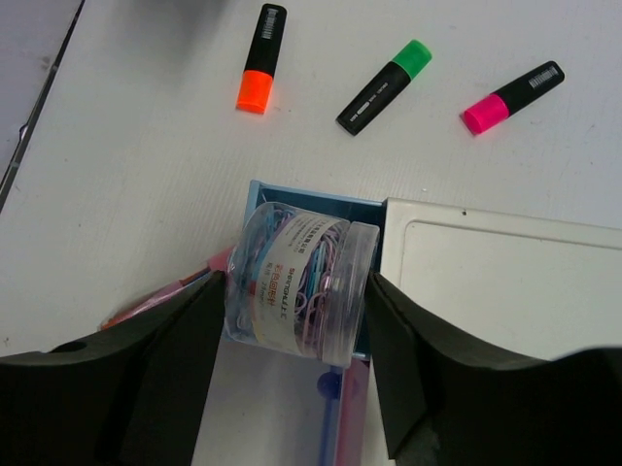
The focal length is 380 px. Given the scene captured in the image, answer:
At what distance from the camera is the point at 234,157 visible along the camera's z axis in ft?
1.117

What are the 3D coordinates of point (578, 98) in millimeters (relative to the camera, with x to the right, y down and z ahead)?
(259, -136, 364)

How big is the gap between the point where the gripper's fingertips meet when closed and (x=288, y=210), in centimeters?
3.0

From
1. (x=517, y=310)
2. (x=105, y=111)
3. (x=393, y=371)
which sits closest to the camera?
(x=393, y=371)

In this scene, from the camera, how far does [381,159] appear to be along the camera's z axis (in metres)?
0.347

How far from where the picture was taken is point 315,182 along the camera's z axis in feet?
1.118

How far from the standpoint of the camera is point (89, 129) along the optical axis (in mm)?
337

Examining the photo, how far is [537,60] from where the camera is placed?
14.48 inches

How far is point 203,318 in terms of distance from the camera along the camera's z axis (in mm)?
120

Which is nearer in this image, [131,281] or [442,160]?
[131,281]

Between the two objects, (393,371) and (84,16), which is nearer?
(393,371)

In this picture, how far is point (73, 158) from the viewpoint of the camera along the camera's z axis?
1.093 feet

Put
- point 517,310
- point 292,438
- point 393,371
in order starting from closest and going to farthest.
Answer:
point 393,371
point 517,310
point 292,438

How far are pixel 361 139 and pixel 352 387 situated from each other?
22.1cm

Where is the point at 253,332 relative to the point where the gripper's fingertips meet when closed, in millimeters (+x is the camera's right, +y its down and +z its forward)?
(-17, 21, 2)

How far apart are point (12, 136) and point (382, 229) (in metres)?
0.342

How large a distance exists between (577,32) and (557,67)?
0.056 meters

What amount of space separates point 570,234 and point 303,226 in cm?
12.8

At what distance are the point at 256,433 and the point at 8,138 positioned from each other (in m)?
0.331

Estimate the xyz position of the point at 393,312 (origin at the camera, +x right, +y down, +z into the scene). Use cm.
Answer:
(2.3, 2.0, 10.5)

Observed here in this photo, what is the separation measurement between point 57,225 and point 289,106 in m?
0.228

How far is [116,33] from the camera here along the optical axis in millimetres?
351

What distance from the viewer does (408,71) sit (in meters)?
0.343

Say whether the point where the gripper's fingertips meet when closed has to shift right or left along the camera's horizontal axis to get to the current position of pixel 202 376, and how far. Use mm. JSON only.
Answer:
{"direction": "left", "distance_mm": 28}

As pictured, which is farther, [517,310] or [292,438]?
[292,438]

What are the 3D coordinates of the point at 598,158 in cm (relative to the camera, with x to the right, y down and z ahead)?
(27.2, -7.6, 35.7)

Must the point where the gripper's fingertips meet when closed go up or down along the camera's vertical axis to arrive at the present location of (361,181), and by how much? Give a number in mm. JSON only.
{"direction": "up", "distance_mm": 69}
